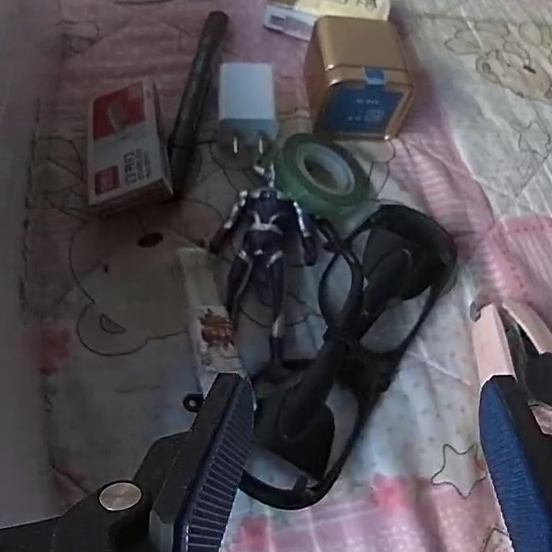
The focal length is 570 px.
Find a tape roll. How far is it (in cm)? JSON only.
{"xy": [320, 173], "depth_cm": 27.8}
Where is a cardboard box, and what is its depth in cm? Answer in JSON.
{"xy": [126, 147], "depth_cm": 24.6}
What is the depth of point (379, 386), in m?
0.239
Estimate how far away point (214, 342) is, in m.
0.232
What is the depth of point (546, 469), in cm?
8.4
